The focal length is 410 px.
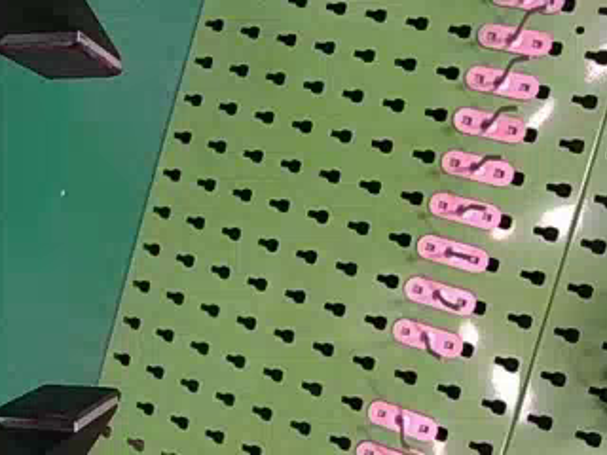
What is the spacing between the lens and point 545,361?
455 mm

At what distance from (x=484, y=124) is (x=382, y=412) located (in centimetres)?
36.9

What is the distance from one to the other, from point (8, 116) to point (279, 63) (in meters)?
0.312

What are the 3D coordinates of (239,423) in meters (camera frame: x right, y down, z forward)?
(-0.083, 0.258, 0.537)

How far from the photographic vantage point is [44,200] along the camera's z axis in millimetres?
418

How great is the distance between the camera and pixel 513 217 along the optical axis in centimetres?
47.0

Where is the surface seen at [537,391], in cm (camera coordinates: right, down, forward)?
(27.1, 19.0, 45.6)

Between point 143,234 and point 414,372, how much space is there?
0.406 metres

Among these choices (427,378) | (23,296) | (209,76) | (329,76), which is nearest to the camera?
(23,296)

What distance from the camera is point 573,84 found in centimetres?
46.1

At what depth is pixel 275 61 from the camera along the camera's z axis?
0.543m

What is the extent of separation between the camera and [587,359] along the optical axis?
445mm

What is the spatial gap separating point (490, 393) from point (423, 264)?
16.9cm

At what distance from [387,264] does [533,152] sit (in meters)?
0.216

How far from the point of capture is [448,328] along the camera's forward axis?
48.1cm

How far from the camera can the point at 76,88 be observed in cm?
41.6

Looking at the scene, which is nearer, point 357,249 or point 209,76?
point 357,249

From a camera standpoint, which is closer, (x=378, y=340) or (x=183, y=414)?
(x=378, y=340)

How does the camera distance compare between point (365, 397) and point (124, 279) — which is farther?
point (124, 279)

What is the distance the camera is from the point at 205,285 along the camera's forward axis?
55.3 centimetres

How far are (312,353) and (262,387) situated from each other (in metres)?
0.081

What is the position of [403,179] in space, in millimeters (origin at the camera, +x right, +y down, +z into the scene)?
(123, -59, 501)

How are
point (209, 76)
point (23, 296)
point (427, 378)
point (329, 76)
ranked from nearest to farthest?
1. point (23, 296)
2. point (427, 378)
3. point (329, 76)
4. point (209, 76)
